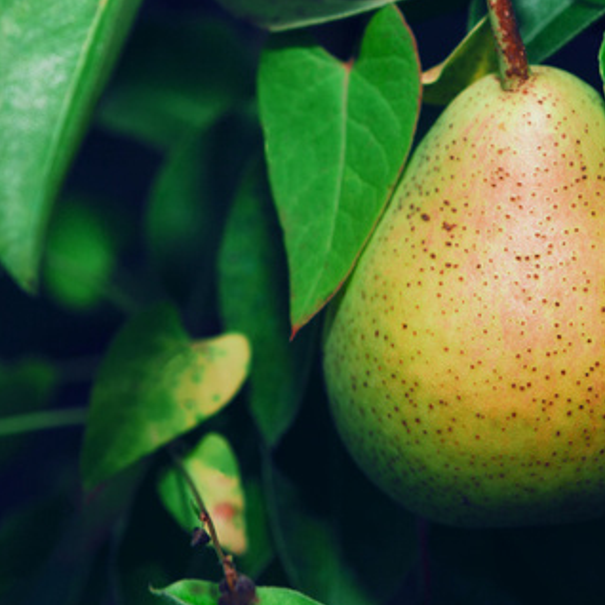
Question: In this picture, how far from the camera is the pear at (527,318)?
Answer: Close to 300 mm.

